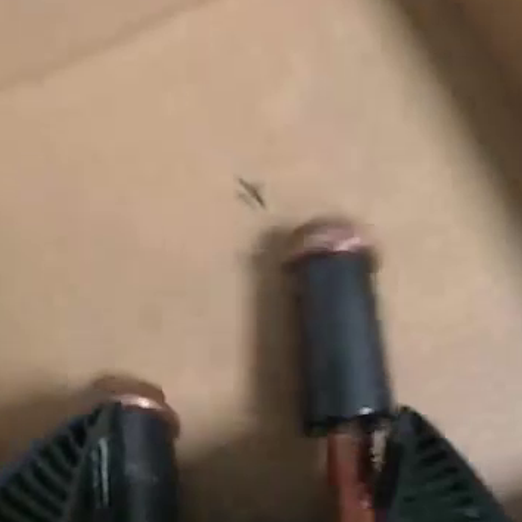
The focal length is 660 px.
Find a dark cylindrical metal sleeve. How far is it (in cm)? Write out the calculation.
Pixel: (347, 388)
Edges: (299, 330), (378, 324)
Span in pixels = sqrt((378 - 299)^2 + (330 - 324)^2) = 79 px
True span: about 1.6 cm
Depth = focal length * true span / span in pixels = 660 * 1.6 / 79 = 13.4 cm
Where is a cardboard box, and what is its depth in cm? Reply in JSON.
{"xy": [39, 123], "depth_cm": 18.2}
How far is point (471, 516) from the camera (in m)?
0.09
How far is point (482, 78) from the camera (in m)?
0.16
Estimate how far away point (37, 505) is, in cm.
9.5
